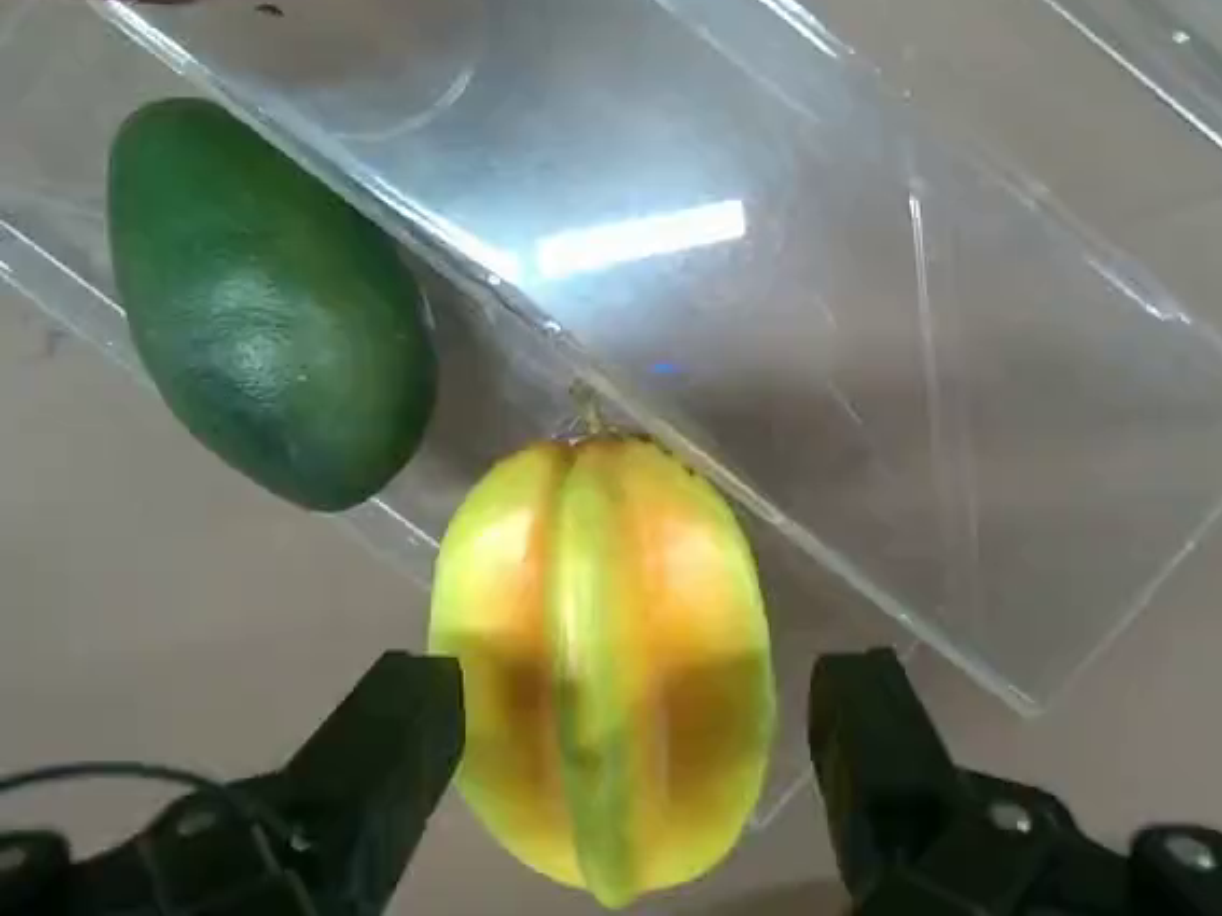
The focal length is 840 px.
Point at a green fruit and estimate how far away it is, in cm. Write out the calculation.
Location: (274, 302)
Endpoints: (108, 192), (420, 437)
Apparent size = √((420 − 108)² + (437 − 192)²) = 397 px
True size ≈ 8.1 cm
Depth = focal length × true size / apparent size = 840 × 8.1 / 397 = 17.1 cm
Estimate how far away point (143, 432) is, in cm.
25.0
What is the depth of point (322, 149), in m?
0.239
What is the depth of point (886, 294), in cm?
24.1
